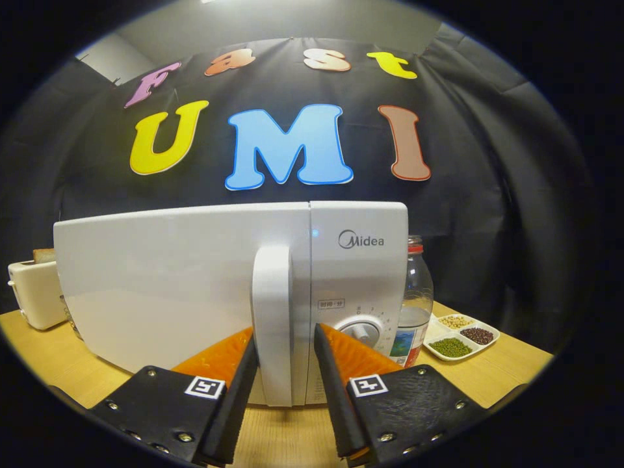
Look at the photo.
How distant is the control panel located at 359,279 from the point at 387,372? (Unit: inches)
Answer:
Roughly 3.0 in
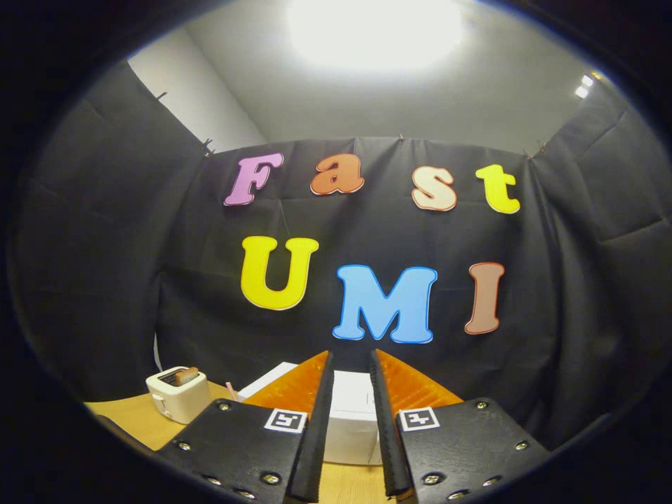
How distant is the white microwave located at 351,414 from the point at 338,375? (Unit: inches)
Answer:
Roughly 8.8 in
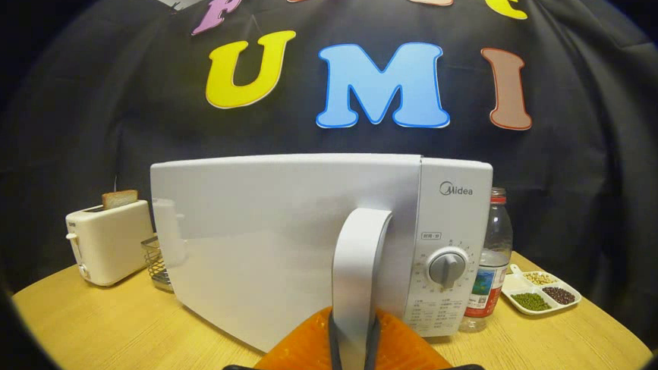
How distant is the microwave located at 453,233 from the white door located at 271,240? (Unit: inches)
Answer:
Roughly 6.3 in
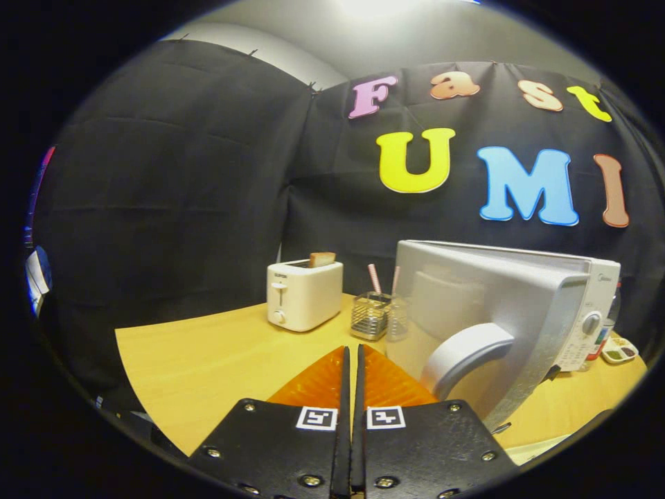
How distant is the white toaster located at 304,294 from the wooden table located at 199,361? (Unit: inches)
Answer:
Roughly 10.8 in
